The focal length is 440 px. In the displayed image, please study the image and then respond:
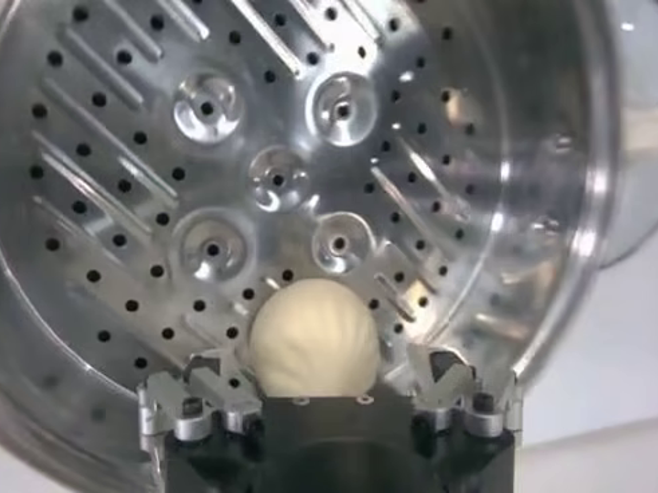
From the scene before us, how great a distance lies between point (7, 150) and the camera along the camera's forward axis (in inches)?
7.51

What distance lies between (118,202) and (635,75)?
529 mm

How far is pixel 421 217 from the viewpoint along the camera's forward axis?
0.889ft

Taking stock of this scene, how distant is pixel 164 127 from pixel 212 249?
2.61 inches

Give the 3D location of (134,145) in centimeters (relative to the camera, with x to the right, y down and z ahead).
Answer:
(-9.5, -5.0, 21.2)

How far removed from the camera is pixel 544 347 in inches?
9.03

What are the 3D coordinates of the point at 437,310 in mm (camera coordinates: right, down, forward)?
(69, 41, 287)

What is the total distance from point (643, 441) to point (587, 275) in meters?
0.507

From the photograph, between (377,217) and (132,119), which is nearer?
(132,119)

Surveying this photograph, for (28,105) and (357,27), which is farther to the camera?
(357,27)

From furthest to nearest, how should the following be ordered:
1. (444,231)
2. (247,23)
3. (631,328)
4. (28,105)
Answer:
(631,328) → (444,231) → (247,23) → (28,105)

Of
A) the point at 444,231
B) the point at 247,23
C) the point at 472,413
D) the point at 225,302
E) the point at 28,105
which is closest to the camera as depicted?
the point at 472,413

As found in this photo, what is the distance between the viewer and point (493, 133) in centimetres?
27.5

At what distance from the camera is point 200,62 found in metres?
0.214

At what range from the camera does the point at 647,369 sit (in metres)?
0.576

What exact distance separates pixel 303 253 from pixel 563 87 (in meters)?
0.157

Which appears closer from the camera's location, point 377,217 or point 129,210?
point 129,210

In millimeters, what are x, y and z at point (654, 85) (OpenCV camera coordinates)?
(348, -173, 494)

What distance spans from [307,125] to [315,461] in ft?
0.551

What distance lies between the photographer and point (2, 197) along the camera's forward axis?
0.193 meters

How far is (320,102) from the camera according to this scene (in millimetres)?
238

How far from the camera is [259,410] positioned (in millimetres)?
150

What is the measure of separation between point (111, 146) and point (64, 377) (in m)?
0.116
